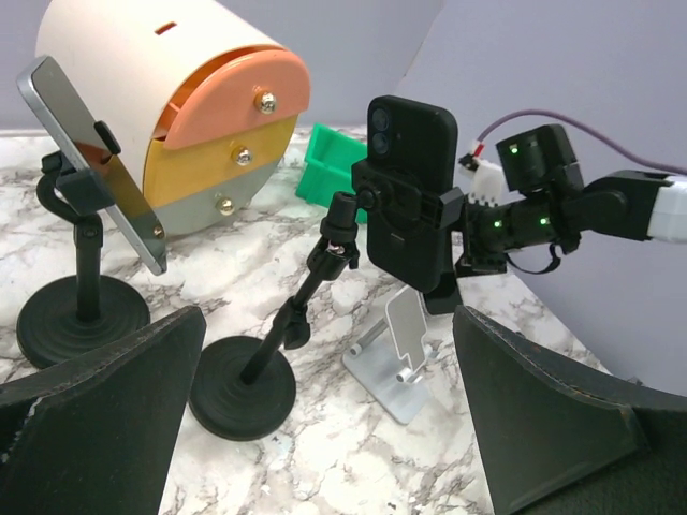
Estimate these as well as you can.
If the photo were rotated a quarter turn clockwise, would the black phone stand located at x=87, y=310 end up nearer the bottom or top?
top

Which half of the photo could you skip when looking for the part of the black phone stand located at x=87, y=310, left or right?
right

